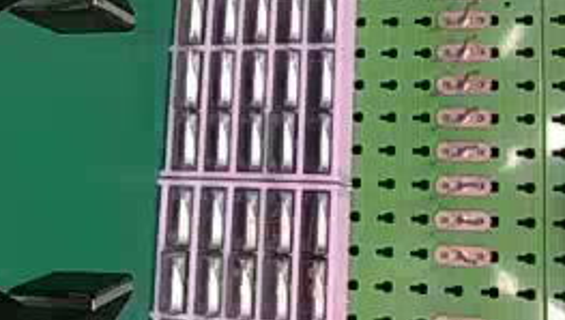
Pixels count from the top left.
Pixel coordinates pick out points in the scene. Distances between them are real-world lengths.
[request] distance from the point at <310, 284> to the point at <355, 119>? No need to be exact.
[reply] Just about 268 mm.
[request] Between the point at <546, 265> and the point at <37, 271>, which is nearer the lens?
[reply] I'd say the point at <37, 271>.
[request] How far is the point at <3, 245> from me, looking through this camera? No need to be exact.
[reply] That's 371 mm.
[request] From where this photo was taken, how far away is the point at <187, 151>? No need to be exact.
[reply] About 585 mm from the camera.
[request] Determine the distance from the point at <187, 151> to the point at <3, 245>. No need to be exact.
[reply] Approximately 245 mm.
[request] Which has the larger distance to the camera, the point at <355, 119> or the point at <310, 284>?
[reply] It would be the point at <355, 119>.
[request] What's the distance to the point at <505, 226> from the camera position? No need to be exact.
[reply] The depth is 621 mm.
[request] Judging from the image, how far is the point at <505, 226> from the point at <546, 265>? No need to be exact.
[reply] Approximately 75 mm.
